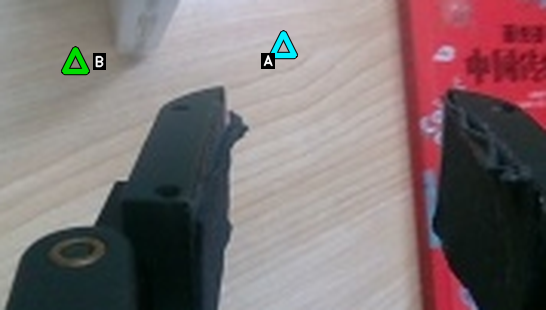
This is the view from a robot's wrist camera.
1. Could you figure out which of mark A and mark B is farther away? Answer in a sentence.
It's mark A.
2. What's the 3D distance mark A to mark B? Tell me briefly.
Just about 9.2 cm.
